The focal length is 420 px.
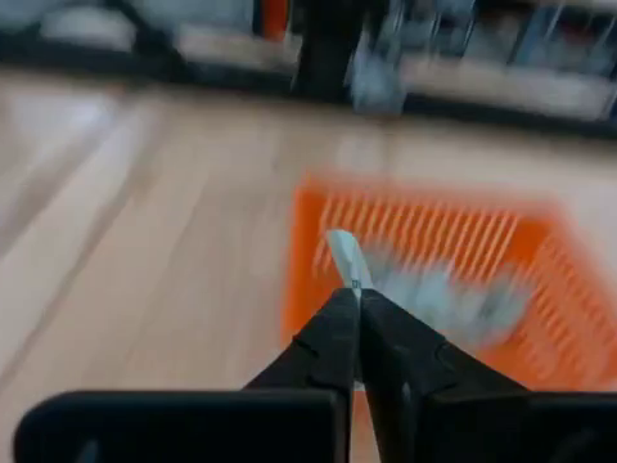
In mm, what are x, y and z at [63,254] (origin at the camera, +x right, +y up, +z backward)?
(-147, -13, -250)

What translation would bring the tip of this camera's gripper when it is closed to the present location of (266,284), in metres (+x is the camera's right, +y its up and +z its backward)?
(-0.037, -0.013, -0.141)

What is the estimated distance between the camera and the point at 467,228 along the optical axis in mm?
246

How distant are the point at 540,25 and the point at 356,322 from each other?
2.432m

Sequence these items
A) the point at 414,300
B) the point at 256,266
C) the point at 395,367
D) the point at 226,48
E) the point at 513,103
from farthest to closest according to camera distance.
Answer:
the point at 226,48
the point at 513,103
the point at 256,266
the point at 414,300
the point at 395,367

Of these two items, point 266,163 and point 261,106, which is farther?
point 261,106

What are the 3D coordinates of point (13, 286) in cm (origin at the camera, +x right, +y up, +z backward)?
(-16.2, -3.0, -22.9)

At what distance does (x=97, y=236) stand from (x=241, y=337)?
0.392ft

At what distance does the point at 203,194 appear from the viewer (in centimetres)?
30.8

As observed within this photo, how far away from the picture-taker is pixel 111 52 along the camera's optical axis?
432 millimetres

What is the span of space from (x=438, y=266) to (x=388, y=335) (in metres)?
0.189

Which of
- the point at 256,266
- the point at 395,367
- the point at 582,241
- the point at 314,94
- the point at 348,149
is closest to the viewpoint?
the point at 395,367

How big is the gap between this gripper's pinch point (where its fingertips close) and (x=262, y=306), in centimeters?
13.6

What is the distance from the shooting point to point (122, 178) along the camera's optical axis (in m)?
0.311

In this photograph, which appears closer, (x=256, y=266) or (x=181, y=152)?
(x=256, y=266)

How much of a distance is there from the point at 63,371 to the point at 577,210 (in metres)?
0.384

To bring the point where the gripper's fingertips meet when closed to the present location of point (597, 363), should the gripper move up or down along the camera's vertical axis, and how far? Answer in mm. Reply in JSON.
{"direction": "down", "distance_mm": 41}

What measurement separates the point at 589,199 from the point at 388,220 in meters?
0.233

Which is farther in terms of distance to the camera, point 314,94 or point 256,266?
point 314,94

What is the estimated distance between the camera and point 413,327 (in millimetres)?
81

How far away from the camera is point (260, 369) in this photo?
0.209 metres

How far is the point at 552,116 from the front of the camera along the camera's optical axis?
445mm

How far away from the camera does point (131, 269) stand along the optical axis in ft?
0.810

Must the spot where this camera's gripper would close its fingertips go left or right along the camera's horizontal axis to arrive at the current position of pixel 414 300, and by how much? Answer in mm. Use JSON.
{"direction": "right", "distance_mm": 46}

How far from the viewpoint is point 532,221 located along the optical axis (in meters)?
0.241

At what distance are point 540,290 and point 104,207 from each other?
0.279 m

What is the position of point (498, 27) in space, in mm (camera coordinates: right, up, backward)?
(1526, 1640, -3318)
